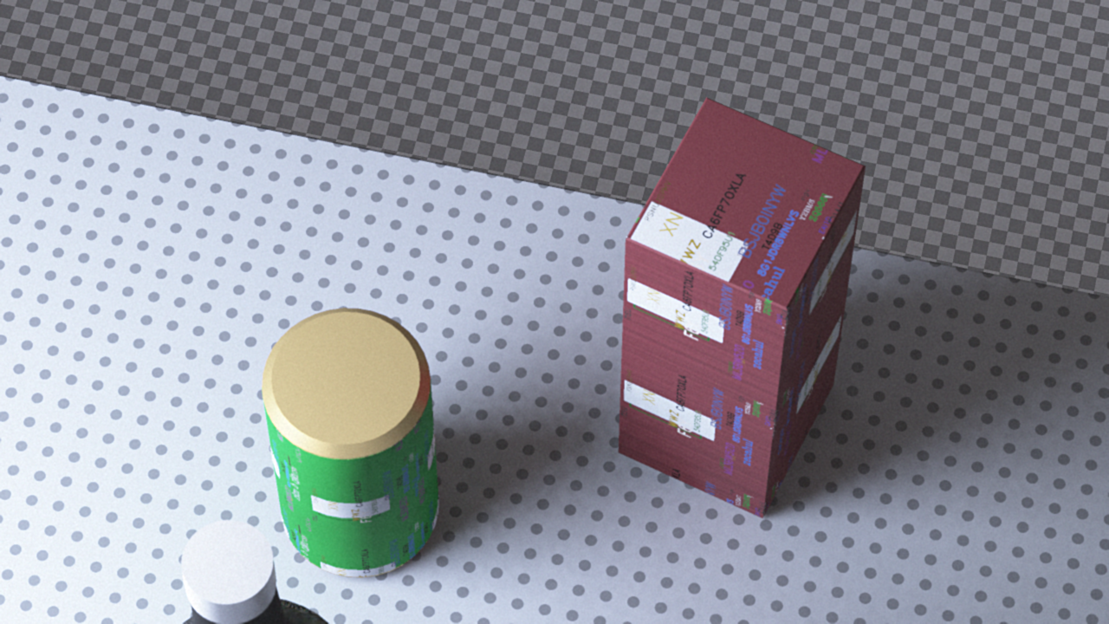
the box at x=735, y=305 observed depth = 1.4 m
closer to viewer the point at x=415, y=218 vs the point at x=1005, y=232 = the point at x=415, y=218
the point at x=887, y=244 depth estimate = 2.4 m
